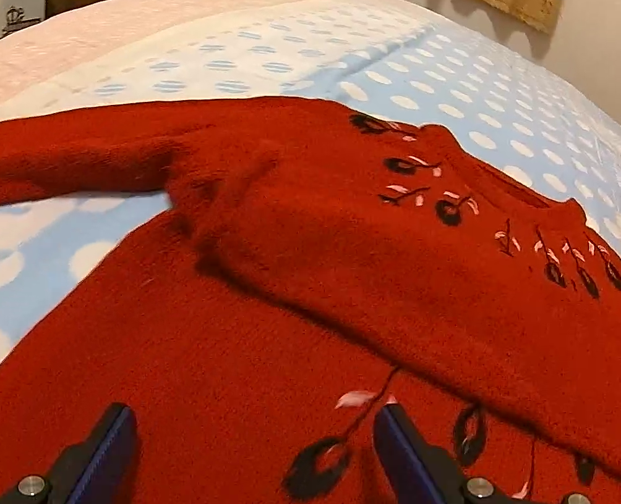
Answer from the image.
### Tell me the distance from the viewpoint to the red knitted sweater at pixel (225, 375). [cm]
The camera is 13.0 cm from the red knitted sweater at pixel (225, 375).

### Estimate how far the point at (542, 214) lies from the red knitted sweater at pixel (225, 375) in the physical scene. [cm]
Straight line: 27.7 cm.

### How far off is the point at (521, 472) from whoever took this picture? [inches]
Roughly 4.9 in.

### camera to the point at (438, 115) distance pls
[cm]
36.4 cm from the camera.

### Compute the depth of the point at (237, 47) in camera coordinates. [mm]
Maybe 394 mm.

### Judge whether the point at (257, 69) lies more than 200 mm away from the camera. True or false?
true

